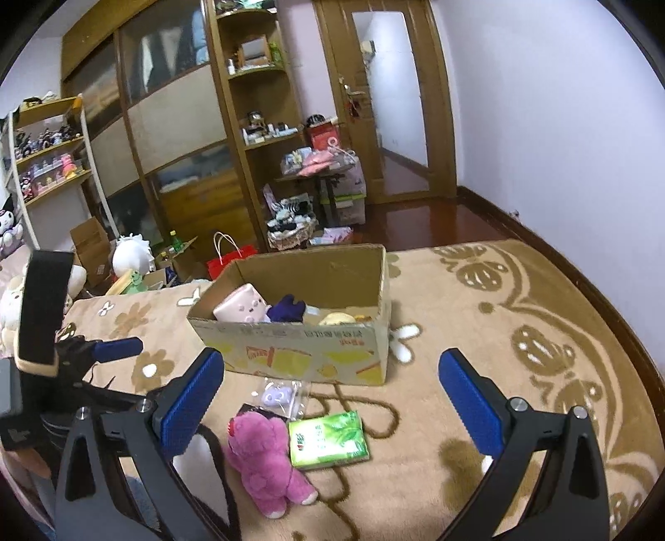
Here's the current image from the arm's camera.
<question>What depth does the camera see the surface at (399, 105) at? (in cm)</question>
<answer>160.4</answer>
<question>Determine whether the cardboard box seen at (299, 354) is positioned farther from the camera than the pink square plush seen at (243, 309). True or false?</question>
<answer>false</answer>
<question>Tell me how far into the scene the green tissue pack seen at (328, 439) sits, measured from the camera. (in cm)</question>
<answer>21.1</answer>
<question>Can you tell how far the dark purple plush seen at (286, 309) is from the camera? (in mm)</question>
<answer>340</answer>
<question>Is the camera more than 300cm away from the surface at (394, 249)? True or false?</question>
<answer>false</answer>
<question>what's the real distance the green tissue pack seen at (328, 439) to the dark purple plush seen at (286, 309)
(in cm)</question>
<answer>18.0</answer>
